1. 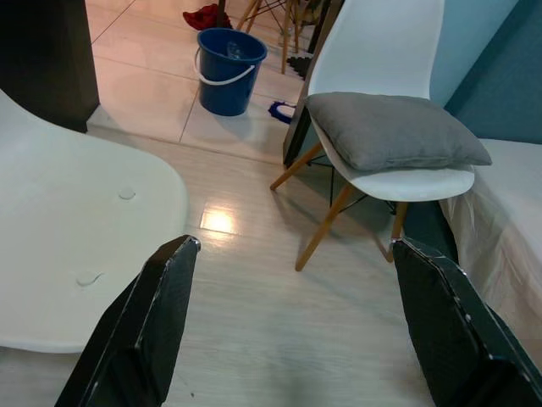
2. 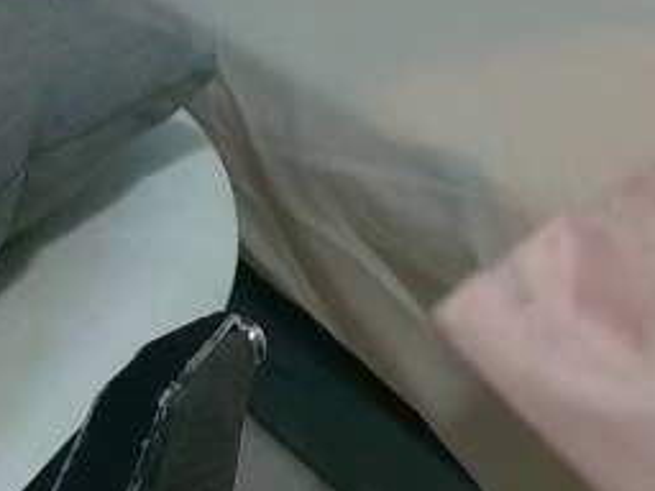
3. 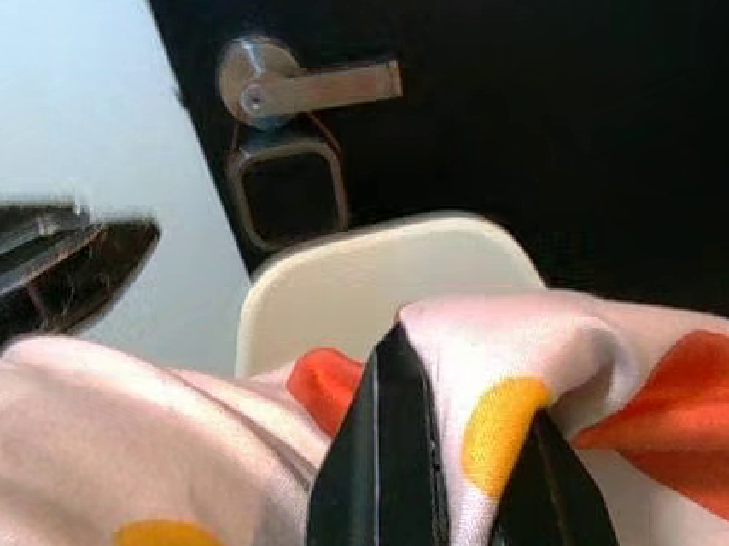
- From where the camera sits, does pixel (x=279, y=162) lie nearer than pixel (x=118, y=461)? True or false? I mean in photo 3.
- false
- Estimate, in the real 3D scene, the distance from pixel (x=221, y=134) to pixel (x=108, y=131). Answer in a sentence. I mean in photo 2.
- It comes to 216 millimetres.
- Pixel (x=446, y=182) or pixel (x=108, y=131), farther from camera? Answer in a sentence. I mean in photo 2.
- Pixel (x=446, y=182), it's more distant.
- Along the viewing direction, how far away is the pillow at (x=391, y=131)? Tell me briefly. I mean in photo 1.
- Looks like 787 millimetres.
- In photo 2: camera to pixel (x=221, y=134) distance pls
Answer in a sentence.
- I'd say 624 millimetres.
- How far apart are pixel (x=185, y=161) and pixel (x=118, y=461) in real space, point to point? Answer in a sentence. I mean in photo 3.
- My estimate is 540 millimetres.
